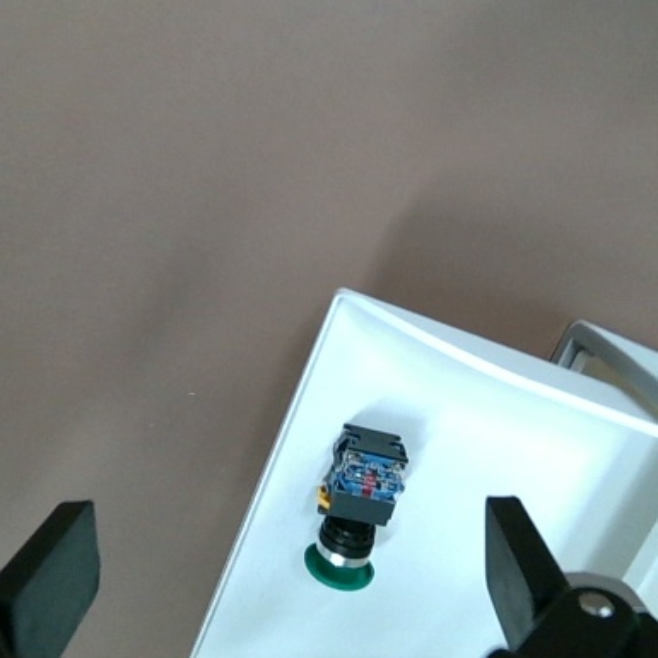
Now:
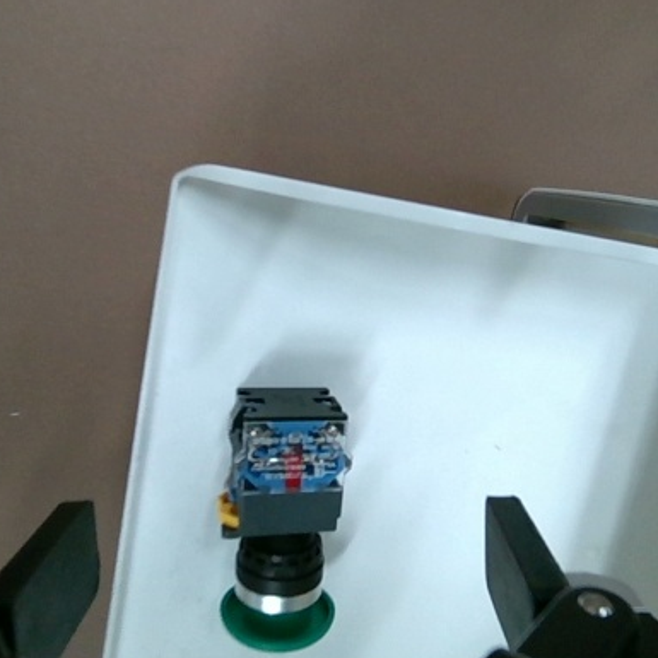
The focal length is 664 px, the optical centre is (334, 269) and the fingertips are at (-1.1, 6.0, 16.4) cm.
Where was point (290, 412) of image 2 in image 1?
[374, 449]
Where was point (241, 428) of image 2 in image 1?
[343, 451]
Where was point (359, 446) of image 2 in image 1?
[411, 479]
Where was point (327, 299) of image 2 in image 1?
[412, 383]
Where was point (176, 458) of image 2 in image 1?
[298, 456]
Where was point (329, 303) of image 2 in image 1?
[413, 385]
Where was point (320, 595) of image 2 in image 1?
[367, 563]
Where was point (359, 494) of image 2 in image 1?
[405, 508]
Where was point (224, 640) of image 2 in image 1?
[303, 572]
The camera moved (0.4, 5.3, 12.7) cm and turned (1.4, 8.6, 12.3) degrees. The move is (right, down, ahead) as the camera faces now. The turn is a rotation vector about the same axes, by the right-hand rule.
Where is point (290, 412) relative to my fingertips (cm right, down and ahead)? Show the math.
Match in image 1: (374, 449)
Lens distortion: small
Corrected for the turn = (374, 449) rotated by (-1.4, -8.6, -12.3) degrees = (314, 464)
Shift in y = 464 − 412 = 52 px
Pixels from centre = 464 − 269 = 195 px
Depth = (focal length × move down − pixels from centre × move ahead) / shift = (664 × 5.3 − 195 × 12.7) / 52 = (3519.2 − 2476.5) / 52 = 1042.7 / 52 = 20.1 cm
Right of the camera = (x − centre x) × depth / focal length = (290 − 334) × 20.1 / 664 = -1.3 cm
Down from the camera = (y − centre y) × depth / focal length = (412 − 269) × 20.1 / 664 = 4.3 cm
From the fingertips = (right, down, depth) − fingertips = (-1.3, 4.3, 20.1) − (-1.1, 6.0, 16.4) = (-0.2, -1.7, 3.7) cm
Between the fingers? no
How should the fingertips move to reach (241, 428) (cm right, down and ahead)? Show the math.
Match in image 1: (343, 451)
Lens distortion: small
Corrected for the turn = (343, 451) rotated by (-1.4, -8.6, -12.3) degrees = (284, 474)
Shift in y = 474 − 428 = 46 px
Pixels from centre = 474 − 269 = 205 px
Depth = (focal length × move down − pixels from centre × move ahead) / shift = (664 × 5.3 − 205 × 12.7) / 46 = (3519.2 − 2603.5) / 46 = 915.7 / 46 = 19.9 cm
Right of the camera = (x − centre x) × depth / focal length = (241 − 334) × 19.9 / 664 = -2.8 cm
Down from the camera = (y − centre y) × depth / focal length = (428 − 269) × 19.9 / 664 = 4.8 cm
From the fingertips = (right, down, depth) − fingertips = (-2.8, 4.8, 19.9) − (-1.1, 6.0, 16.4) = (-1.7, -1.2, 3.5) cm
Between the fingers? no
